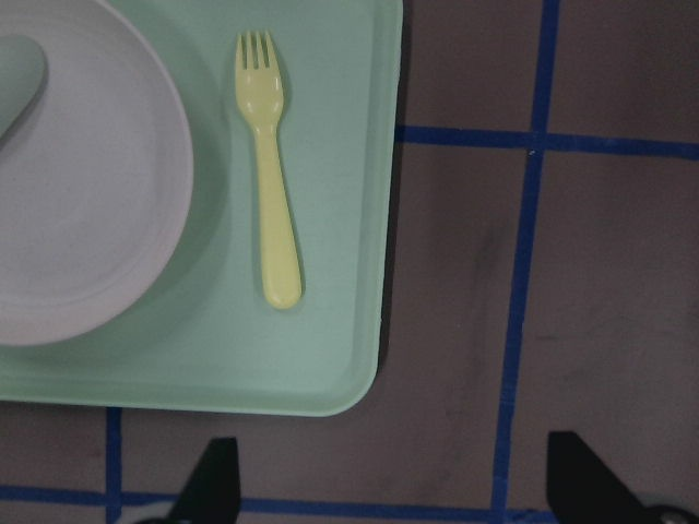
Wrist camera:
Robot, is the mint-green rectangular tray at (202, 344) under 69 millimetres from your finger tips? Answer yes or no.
no

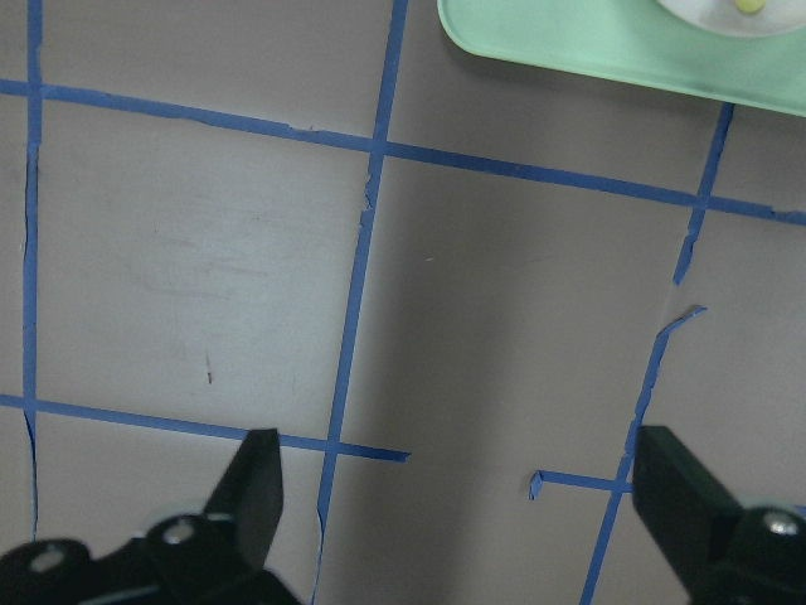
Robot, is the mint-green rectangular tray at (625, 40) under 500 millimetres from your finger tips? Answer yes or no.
yes

